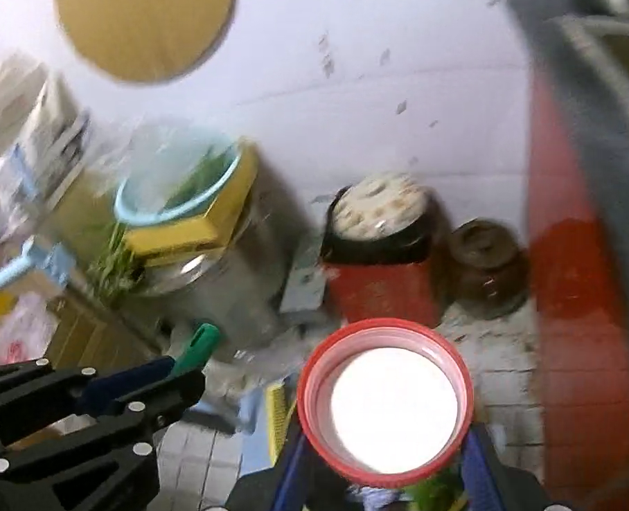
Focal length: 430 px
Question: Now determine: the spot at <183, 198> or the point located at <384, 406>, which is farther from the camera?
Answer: the spot at <183, 198>

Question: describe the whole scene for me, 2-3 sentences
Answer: A cluttered corner with a pale wall and a tiled floor, seen from above. Along the wall there are a light blue basin with greens, a metal container, a red box and a dark brown jar. Black gripper parts show at the bottom, with a red-rimmed round container holding something white between them.

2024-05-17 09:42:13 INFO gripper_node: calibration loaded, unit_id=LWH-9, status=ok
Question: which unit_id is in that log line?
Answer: LWH-9

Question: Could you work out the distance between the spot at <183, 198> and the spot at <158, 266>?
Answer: about 186 millimetres

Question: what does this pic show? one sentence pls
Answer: A wrist or gripper camera view of a messy corner with containers and bags on a tiled floor, and a round red-rimmed container of something white in front.

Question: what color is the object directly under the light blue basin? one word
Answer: Yellow

